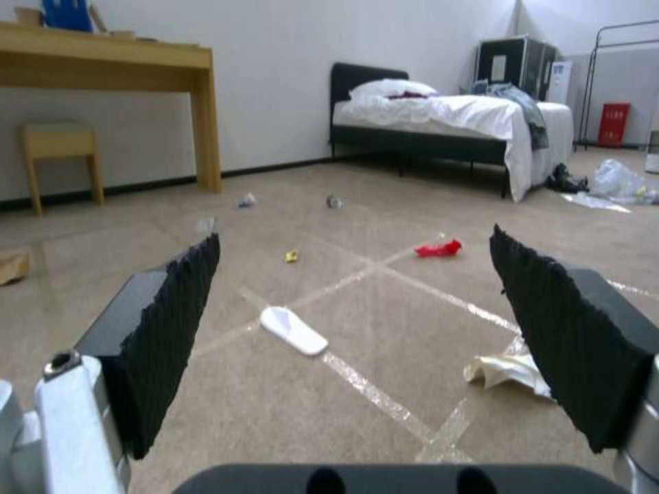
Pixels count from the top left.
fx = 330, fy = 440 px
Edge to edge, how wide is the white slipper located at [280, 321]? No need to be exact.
roughly 83mm

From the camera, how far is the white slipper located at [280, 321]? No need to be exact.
roughly 1088mm

